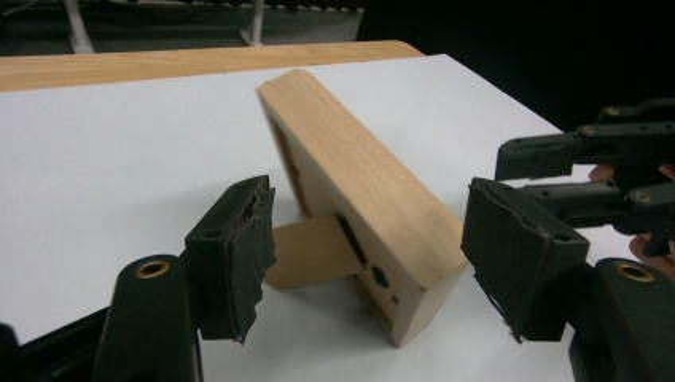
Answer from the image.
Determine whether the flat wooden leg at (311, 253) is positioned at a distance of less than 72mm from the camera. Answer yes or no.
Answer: no
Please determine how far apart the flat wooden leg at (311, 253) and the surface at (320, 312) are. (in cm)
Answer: I get 5.4cm.
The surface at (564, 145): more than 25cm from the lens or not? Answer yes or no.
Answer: no
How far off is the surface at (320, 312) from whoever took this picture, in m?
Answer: I'd say 0.212m.
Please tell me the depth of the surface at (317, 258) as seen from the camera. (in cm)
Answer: About 17.9cm.
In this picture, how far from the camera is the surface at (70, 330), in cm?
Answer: Maybe 6.1cm.
